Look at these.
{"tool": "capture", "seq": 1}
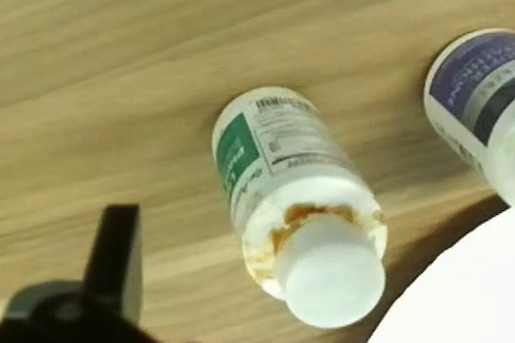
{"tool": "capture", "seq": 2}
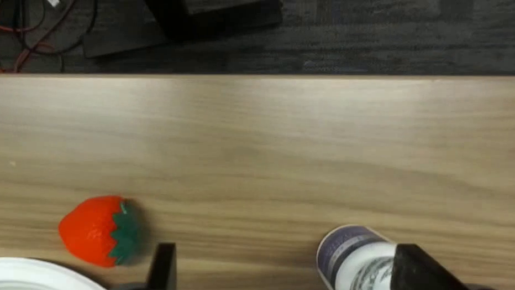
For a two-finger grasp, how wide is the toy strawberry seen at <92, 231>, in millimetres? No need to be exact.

49 mm.

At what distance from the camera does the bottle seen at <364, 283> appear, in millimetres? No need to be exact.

191 mm.

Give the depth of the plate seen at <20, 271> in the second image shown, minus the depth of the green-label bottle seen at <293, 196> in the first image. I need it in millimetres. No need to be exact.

55 mm.

